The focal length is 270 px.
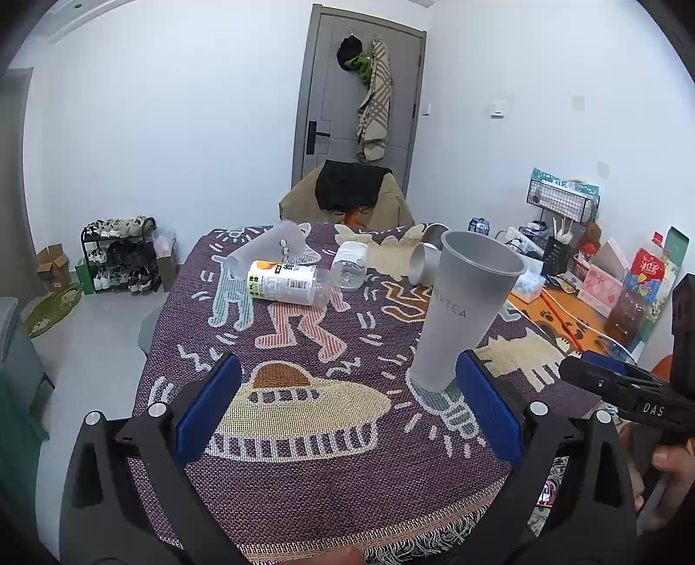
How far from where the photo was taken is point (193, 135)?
137.7cm

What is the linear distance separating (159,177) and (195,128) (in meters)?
0.42

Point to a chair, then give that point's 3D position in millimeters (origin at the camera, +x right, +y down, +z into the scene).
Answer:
(348, 195), at (3, -360, 1127)

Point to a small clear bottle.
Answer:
(350,265)

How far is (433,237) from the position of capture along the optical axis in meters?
0.63

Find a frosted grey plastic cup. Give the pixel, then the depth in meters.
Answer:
(461, 313), 0.224 meters

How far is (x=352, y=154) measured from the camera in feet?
5.81

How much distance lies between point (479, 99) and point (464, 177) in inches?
19.38

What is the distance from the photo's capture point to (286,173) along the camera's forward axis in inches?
67.55

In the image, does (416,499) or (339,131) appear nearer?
(416,499)

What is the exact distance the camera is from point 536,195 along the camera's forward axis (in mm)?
772

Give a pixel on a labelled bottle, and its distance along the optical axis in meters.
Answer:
[287, 282], 0.399 meters

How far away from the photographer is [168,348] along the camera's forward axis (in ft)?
0.93

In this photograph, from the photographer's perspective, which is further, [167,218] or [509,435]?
[167,218]

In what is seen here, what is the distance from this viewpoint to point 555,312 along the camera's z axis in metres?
0.51

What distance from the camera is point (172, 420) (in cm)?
6.1

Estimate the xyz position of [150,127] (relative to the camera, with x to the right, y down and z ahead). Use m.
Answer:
(-1.337, -1.022, 1.223)

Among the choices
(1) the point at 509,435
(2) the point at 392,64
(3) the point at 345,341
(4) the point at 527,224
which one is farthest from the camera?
(2) the point at 392,64

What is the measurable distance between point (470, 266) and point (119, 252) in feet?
6.80

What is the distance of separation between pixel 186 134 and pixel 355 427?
191.0cm

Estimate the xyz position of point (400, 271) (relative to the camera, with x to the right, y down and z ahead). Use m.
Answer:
(0.117, -0.015, 0.585)
